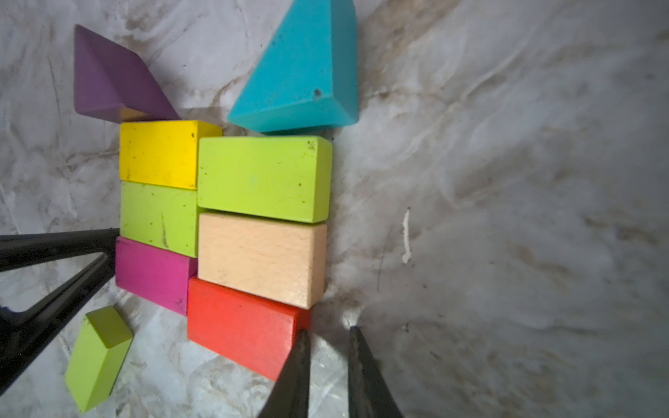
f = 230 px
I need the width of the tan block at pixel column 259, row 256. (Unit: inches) About 1.2 inches.
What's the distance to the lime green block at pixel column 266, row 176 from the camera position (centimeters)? About 9.2 centimeters.
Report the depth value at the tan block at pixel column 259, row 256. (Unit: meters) About 0.096 meters.
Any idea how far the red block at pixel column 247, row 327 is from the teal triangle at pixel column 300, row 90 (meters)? About 0.088 meters.
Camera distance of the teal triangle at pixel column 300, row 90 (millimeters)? About 70 millimeters.
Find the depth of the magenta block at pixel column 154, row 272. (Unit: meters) About 0.121 meters.
